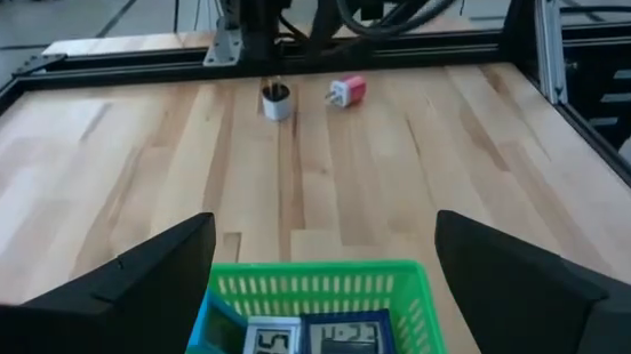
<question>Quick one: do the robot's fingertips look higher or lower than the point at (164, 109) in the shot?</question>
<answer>In the shot, the robot's fingertips appear lower than the point at (164, 109).</answer>
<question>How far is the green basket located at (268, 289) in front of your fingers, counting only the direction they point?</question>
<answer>109 millimeters along the approach axis.</answer>
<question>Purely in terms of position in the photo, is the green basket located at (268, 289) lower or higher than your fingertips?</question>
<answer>In the photo, the green basket located at (268, 289) appears lower than the fingertips.</answer>
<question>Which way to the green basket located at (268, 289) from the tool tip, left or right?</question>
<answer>left</answer>
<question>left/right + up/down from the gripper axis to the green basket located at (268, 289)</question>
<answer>It's 27 millimeters to the left and 112 millimeters down.</answer>
